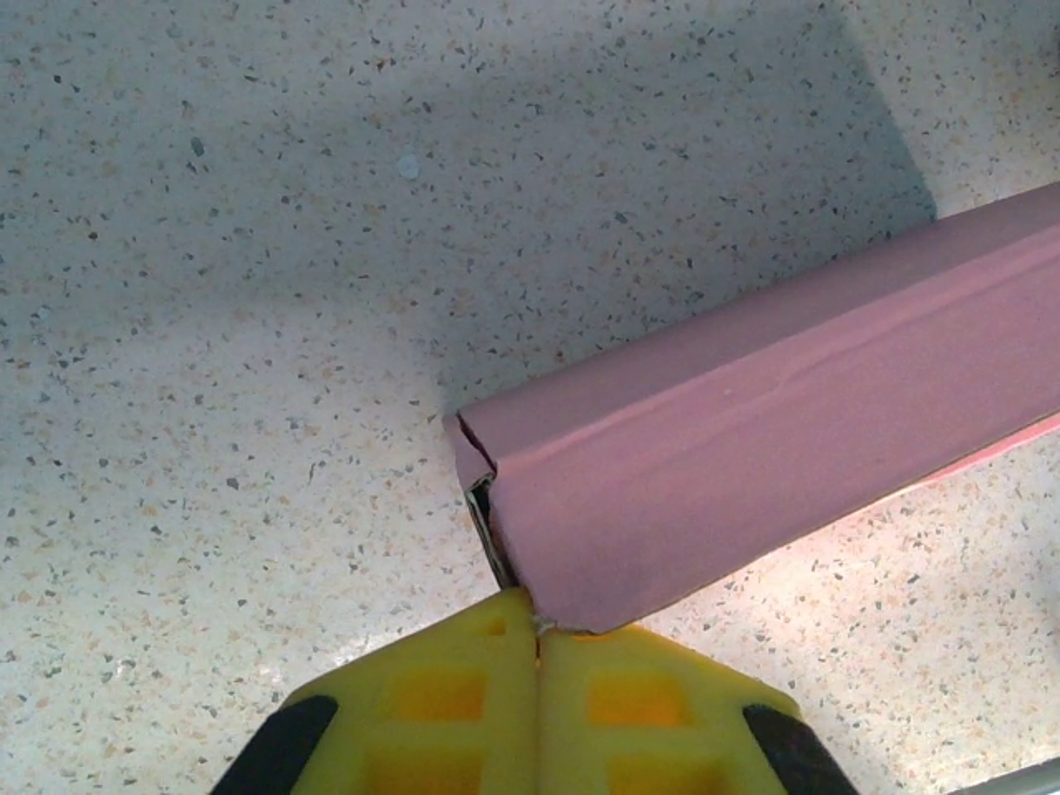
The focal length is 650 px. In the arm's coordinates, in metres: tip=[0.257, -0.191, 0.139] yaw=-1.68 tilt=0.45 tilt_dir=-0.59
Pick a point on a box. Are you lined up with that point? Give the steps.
Box: pixel (626, 479)
Going straight down, the gripper lands at: (459, 468)
Gap right in the picture ~ 0.012 m
Gap up in the picture ~ 0.023 m
Picture right, in the arm's axes = (cos(yaw), sin(yaw)) = (cos(-1.68), sin(-1.68)) = (-0.109, -0.994)
Picture up, in the arm's axes = (-sin(yaw), cos(yaw)) = (0.994, -0.109)
Move = gap right * picture right + gap up * picture up = 0.012 * (-0.109, -0.994) + 0.023 * (0.994, -0.109) = (0.022, -0.014) m
Goal = tip + move = (0.257, -0.191) + (0.022, -0.014) = (0.279, -0.205) m
Distance to move = sqrt(0.022**2 + (-0.014)**2) = 0.026 m
Lined up (within 0.02 m)? 0.026 >= 0.02, so no
